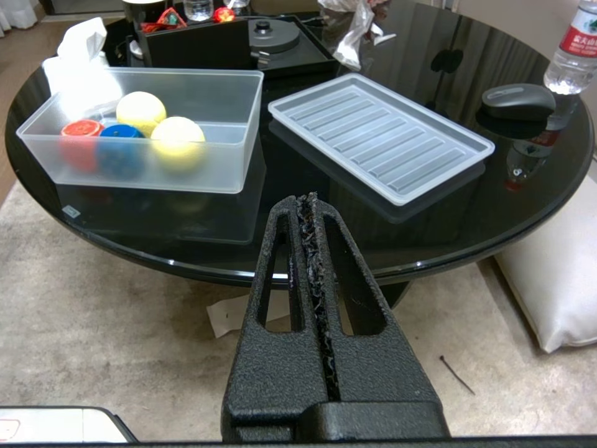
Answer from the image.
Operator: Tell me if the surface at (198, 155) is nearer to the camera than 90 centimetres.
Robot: Yep.
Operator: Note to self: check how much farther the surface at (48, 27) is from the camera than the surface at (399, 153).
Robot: Approximately 144.5 centimetres.
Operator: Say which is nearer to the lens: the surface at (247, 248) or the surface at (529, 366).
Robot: The surface at (247, 248).
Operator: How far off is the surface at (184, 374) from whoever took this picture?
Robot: Approximately 73.0 centimetres.
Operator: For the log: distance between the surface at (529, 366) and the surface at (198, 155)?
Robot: Approximately 72.3 centimetres.
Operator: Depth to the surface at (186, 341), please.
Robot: Approximately 77.5 centimetres.
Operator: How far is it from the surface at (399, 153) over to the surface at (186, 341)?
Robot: Approximately 53.0 centimetres.
